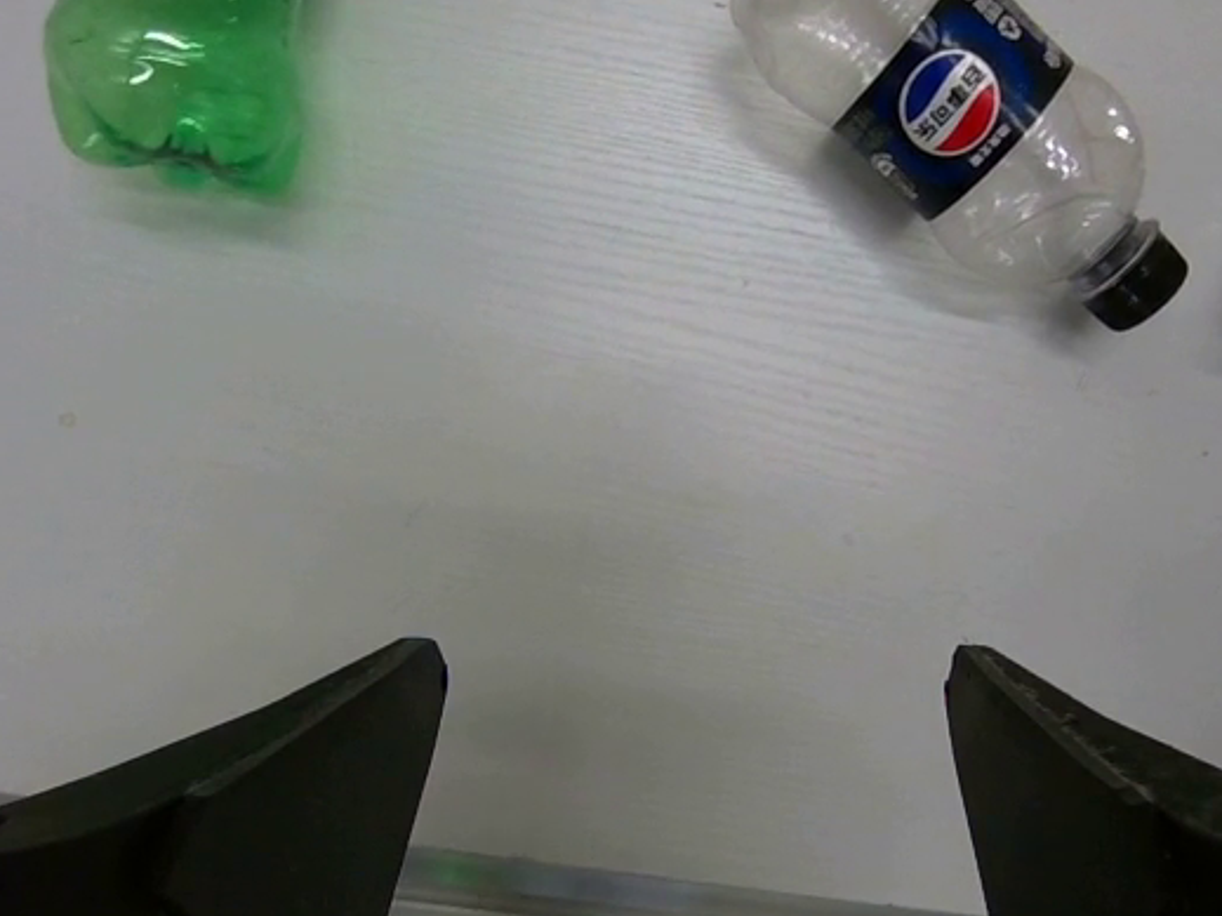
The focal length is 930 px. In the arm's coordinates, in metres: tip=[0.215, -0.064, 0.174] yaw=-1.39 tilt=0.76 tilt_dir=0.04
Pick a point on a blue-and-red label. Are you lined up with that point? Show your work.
Blue-and-red label: pixel (973, 78)
Going straight down, the gripper lands at: (644, 544)
Offset right in the image ≈ 0.085 m
Offset up in the image ≈ 0.132 m
Image right, in the arm's axes = (cos(yaw), sin(yaw)) = (cos(-1.39), sin(-1.39)) = (0.180, -0.984)
Image up, in the arm's axes = (-sin(yaw), cos(yaw)) = (0.984, 0.180)
Move = offset right * image right + offset up * image up = 0.085 * (0.180, -0.984) + 0.132 * (0.984, 0.180) = (0.145, -0.060) m
Target = tip + move = (0.215, -0.064) + (0.145, -0.060) = (0.360, -0.124) m
Distance to move = sqrt(0.145^2 + (-0.060)^2) = 0.157 m
Lined up (within 0.02 m)? 0.157 >= 0.02, so no
